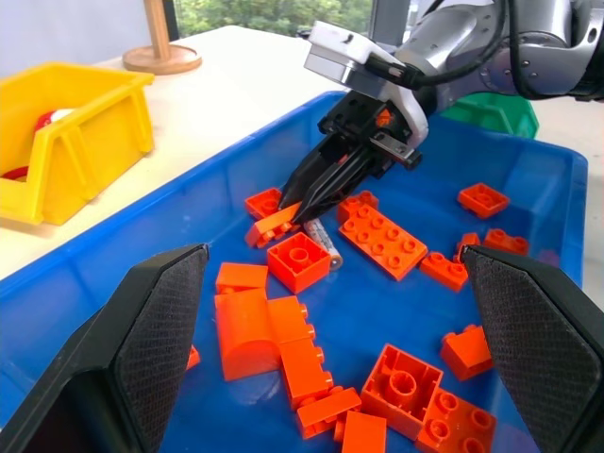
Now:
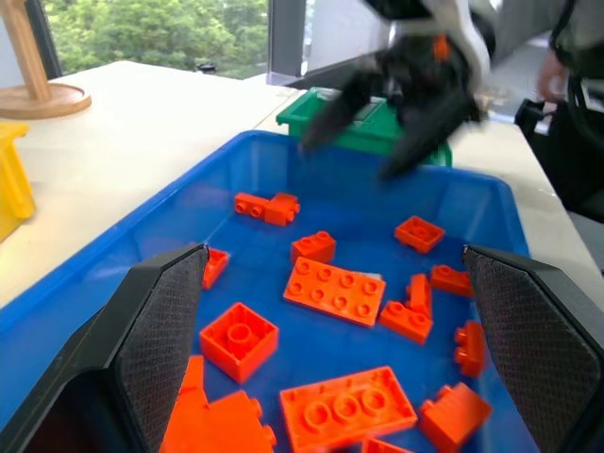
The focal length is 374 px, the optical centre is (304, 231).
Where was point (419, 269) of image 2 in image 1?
[474, 229]
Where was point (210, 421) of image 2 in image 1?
[266, 308]
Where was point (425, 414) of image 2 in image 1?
[446, 342]
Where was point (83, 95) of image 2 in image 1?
[196, 56]
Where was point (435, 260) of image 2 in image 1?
[493, 225]
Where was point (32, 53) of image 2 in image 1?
[160, 17]
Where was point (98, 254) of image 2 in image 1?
[198, 176]
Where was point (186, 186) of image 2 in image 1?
[271, 133]
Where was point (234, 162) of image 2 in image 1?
[316, 118]
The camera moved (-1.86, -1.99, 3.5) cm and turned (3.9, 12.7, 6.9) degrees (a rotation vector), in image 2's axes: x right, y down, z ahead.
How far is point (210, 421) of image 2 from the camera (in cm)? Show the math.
Same point in image 1: (266, 308)
Lens distortion: small
Without the rotation = (266, 308) rotated by (-3.9, -12.7, -6.9) degrees = (190, 349)
Shift in y = 349 − 421 = -72 px
Pixels from centre = 349 − 231 = 118 px
Depth = (focal length × move down − pixels from centre × move ahead) ÷ shift = (374 × (-1.99) − 118 × 3.5) ÷ (-72) = (-744.26 − 413) ÷ (-72) = -1157.26 ÷ (-72) = 16.1 cm
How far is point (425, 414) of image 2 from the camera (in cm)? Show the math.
Same point in image 1: (446, 342)
Lens distortion: small
Without the rotation = (446, 342) rotated by (-3.9, -12.7, -6.9) degrees = (372, 350)
Shift in y = 350 − 414 = -64 px
Pixels from centre = 350 − 231 = 119 px
Depth = (focal length × move down − pixels from centre × move ahead) ÷ shift = (374 × (-1.99) − 119 × 3.5) ÷ (-64) = (-744.26 − 416.5) ÷ (-64) = -1160.76 ÷ (-64) = 18.1 cm
